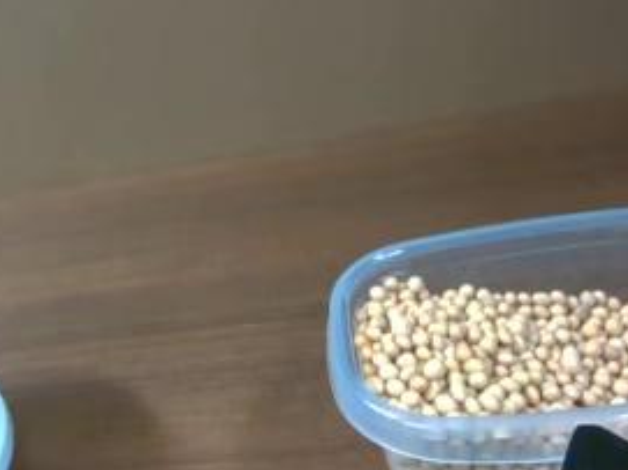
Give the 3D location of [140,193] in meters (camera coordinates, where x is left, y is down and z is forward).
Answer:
(0.142, -0.034, 0.600)

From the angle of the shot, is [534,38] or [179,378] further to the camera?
[534,38]

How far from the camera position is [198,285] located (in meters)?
0.472

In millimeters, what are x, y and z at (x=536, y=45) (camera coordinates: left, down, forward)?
(-168, -147, 599)

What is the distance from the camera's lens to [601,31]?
0.596m

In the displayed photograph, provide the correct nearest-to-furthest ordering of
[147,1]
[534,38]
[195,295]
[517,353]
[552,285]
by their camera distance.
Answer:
[517,353] → [552,285] → [195,295] → [147,1] → [534,38]

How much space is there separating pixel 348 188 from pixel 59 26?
0.854 ft

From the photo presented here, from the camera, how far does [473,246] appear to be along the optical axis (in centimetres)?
33.9

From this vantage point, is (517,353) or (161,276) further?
(161,276)

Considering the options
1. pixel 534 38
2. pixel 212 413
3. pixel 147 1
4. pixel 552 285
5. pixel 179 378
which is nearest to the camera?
pixel 552 285

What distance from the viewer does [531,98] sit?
0.622m

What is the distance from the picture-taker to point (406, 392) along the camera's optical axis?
0.892 ft

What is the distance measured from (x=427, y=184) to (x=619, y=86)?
0.198 metres

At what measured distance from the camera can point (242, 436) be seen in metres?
0.357

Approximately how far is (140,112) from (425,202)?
247mm

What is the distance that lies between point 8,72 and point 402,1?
1.045 ft

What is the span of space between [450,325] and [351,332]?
4.1 centimetres

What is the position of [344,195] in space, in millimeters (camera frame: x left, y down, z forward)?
(-19, -29, 542)

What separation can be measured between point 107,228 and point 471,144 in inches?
10.98

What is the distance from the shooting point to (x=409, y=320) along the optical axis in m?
0.311

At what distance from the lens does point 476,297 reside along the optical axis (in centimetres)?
33.6

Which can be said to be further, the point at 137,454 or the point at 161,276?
the point at 161,276

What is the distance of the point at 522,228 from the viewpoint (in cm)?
34.0
